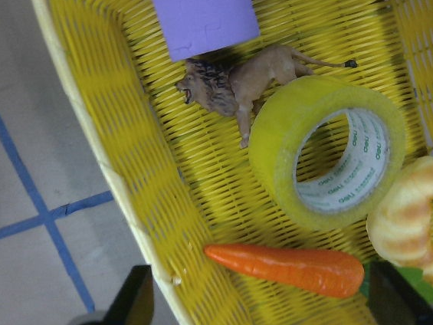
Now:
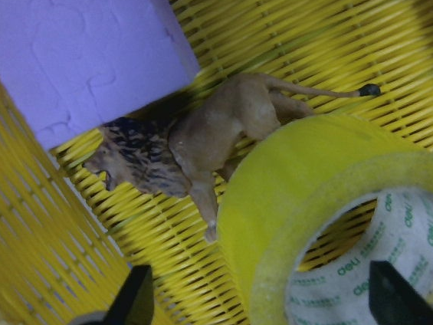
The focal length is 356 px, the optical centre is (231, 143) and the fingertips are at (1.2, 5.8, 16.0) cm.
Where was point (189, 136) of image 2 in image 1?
[242, 75]
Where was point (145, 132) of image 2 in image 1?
[216, 69]
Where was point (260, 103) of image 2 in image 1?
[287, 61]
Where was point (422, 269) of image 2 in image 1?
[371, 175]
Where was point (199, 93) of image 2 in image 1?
[246, 56]
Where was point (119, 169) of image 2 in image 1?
[197, 90]
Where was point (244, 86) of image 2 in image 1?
[279, 50]
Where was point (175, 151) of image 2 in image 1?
[232, 84]
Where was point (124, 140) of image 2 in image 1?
[204, 72]
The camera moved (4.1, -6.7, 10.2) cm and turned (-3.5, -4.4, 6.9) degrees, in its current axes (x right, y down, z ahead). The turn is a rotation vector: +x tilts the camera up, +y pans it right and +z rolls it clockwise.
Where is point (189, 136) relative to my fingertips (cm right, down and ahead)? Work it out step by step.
Match in image 1: (242, 75)
Lens distortion: small
Without the rotation = (242, 75) rotated by (3.5, 4.4, -6.9) degrees = (260, 49)
Disparity in y = 49 - 136 = -87 px
Pixels from centre = 49 - 143 = -94 px
Depth = (focal length * move down - pixels from centre * move ahead) / disparity = (356 * (-6.7) - (-94) * 10.2) / (-87) = (-2385.2 - (-958.8)) / (-87) = -1426.4 / (-87) = 16.4 cm
Right of the camera = (x - centre x) * depth / focal length = (189 - 231) * 16.4 / 356 = -1.9 cm
Down from the camera = (y - centre y) * depth / focal length = (136 - 143) * 16.4 / 356 = -0.3 cm
From the fingertips = (right, down, depth) - fingertips = (-1.9, -0.3, 16.4) - (1.2, 5.8, 16.0) = (-3.1, -6.1, 0.4) cm
Between the fingers? no
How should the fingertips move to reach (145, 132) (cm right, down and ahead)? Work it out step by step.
Match in image 1: (216, 69)
Lens distortion: small
Without the rotation = (216, 69) rotated by (3.5, 4.4, -6.9) degrees = (233, 47)
Disparity in x = 233 - 145 = 88 px
Pixels from centre = 233 - 231 = 2 px
Depth = (focal length * move right - pixels from centre * move ahead) / disparity = (356 * 4.1 - 2 * 10.2) / 88 = (1459.6 - 20.4) / 88 = 1439.2 / 88 = 16.4 cm
Right of the camera = (x - centre x) * depth / focal length = (145 - 231) * 16.4 / 356 = -4.0 cm
Down from the camera = (y - centre y) * depth / focal length = (132 - 143) * 16.4 / 356 = -0.5 cm
From the fingertips = (right, down, depth) - fingertips = (-4.0, -0.5, 16.4) - (1.2, 5.8, 16.0) = (-5.2, -6.3, 0.4) cm
Between the fingers? no
